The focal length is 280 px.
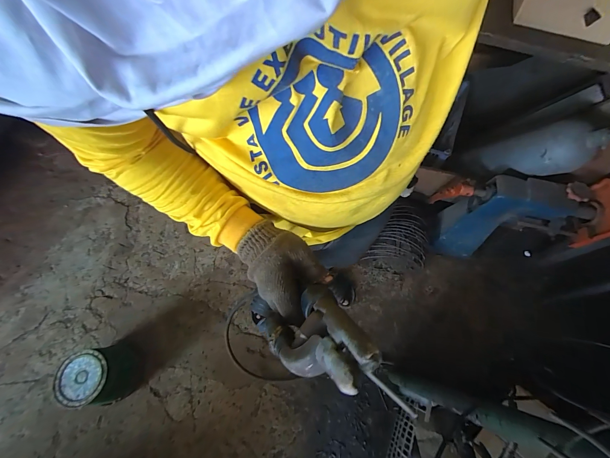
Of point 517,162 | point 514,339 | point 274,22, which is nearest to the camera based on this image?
point 274,22

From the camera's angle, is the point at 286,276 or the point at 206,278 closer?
the point at 286,276

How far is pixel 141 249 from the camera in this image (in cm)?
118.7

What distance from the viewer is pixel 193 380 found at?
1.01 metres

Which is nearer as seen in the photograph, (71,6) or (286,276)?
(71,6)

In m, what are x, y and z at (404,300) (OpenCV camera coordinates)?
(0.410, 0.296, 1.144)

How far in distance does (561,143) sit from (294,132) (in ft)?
3.00

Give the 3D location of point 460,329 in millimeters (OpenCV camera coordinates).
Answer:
(607, 392, 1088)

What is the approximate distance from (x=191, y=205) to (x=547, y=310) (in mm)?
1318

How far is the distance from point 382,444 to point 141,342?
36.85 inches

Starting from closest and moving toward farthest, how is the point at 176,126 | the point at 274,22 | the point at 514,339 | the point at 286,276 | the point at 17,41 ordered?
1. the point at 274,22
2. the point at 17,41
3. the point at 176,126
4. the point at 286,276
5. the point at 514,339

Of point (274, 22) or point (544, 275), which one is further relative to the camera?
point (544, 275)

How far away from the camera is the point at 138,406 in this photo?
96.2 centimetres

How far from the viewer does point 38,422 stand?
922 millimetres

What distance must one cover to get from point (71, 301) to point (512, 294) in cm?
176.1

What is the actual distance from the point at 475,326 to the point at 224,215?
114.0 centimetres

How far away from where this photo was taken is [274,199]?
1.051ft

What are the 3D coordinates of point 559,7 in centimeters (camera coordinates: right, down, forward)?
(52.8, -46.1, 58.4)

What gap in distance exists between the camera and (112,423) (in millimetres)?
948

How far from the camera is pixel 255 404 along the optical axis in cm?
99.6

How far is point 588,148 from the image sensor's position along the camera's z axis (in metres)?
0.76

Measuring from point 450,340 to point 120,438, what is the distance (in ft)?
4.04

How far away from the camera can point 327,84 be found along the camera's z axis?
0.21 meters
